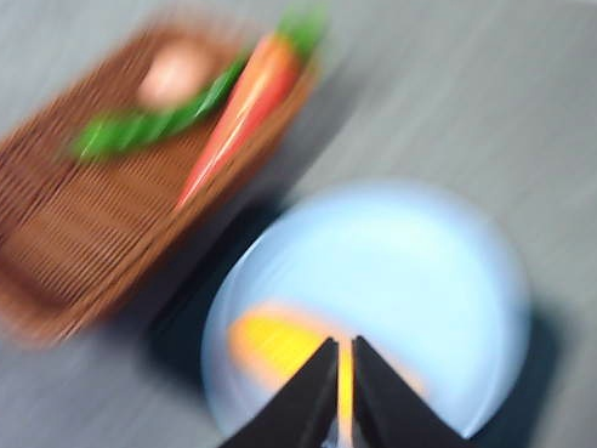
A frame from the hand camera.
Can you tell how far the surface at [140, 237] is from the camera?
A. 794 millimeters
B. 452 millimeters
B
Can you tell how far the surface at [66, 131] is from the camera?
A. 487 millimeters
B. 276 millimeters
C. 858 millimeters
A
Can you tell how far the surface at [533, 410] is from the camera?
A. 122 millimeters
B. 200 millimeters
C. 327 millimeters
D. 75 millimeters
C
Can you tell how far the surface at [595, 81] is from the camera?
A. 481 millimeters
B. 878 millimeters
A
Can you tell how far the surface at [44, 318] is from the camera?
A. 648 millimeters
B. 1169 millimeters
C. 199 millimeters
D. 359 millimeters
D
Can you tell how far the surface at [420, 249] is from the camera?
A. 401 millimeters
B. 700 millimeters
A
